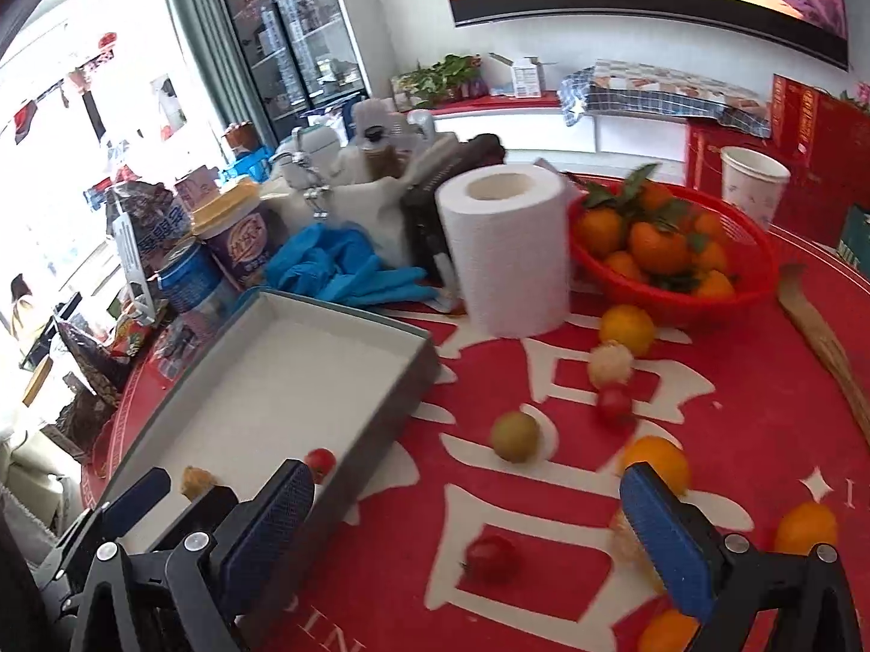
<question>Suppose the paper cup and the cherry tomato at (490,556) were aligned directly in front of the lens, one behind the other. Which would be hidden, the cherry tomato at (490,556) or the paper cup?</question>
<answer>the paper cup</answer>
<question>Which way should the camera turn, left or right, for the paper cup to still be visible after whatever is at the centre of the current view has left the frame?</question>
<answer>right</answer>
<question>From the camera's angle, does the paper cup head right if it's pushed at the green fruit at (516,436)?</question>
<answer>no</answer>
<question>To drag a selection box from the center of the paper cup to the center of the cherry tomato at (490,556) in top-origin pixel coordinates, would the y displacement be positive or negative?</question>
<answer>positive</answer>
